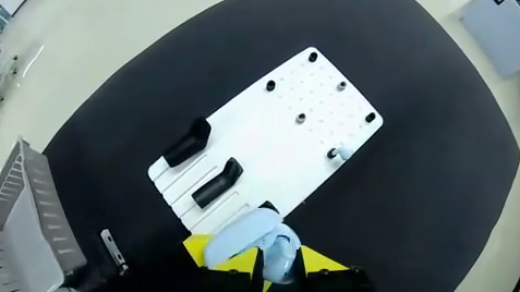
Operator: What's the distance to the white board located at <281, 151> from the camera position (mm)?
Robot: roughly 287 millimeters
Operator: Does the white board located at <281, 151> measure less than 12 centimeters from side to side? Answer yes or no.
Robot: no
